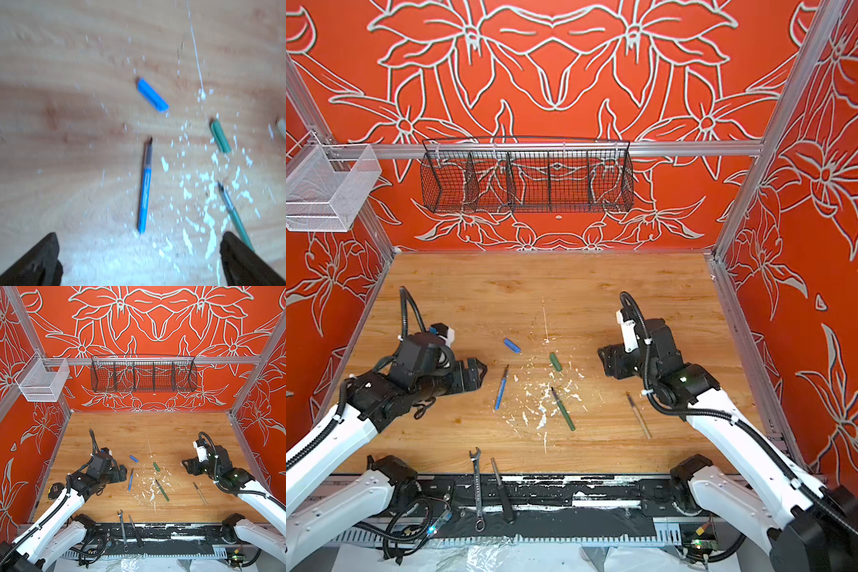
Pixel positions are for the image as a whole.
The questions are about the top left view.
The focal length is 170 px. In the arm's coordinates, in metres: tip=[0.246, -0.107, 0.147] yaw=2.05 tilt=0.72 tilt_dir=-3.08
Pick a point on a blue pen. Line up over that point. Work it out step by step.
Blue pen: at (144, 191)
Spot straight below the gripper: (101, 206)
Offset right in the image ≈ 0.056 m
Offset up in the image ≈ 0.016 m
Image right, in the arm's axes = (cos(yaw), sin(yaw)) = (cos(2.05), sin(2.05)) = (-0.461, 0.887)
Image up, in the arm's axes = (-sin(yaw), cos(yaw)) = (-0.887, -0.461)
Move = offset right × image right + offset up × image up = 0.056 × (-0.461, 0.887) + 0.016 × (-0.887, -0.461) = (-0.040, 0.042) m
New position = tip + move = (0.246, -0.107) + (-0.040, 0.042) = (0.206, -0.065) m
Length of the move = √((-0.040)² + 0.042²) = 0.058 m
Lined up to begin with (within 0.02 m)? 0.058 ≥ 0.02, so no
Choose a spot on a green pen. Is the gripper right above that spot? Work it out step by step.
Green pen: at (234, 213)
Spot straight below the gripper: (101, 206)
Offset right in the image ≈ 0.214 m
Offset up in the image ≈ -0.022 m
Image right, in the arm's axes = (cos(yaw), sin(yaw)) = (cos(2.05), sin(2.05)) = (-0.461, 0.887)
Image up, in the arm's axes = (-sin(yaw), cos(yaw)) = (-0.887, -0.461)
Move = offset right × image right + offset up × image up = 0.214 × (-0.461, 0.887) + (-0.022) × (-0.887, -0.461) = (-0.079, 0.200) m
New position = tip + move = (0.246, -0.107) + (-0.079, 0.200) = (0.167, 0.093) m
Length of the move = √((-0.079)² + 0.200²) = 0.215 m
Lined up (within 0.02 m)? 0.215 ≥ 0.02, so no
